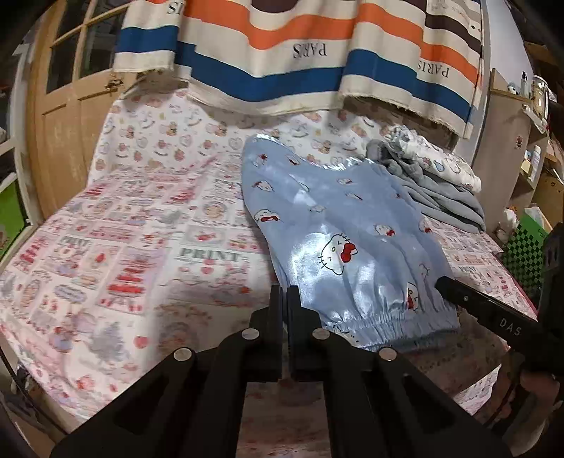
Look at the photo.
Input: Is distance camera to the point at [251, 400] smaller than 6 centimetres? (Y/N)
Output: N.
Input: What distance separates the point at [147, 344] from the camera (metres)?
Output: 0.108 metres.
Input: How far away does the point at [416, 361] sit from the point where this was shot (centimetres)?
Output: 12.0 centimetres.
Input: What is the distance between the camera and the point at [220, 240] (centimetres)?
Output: 19.7 centimetres.
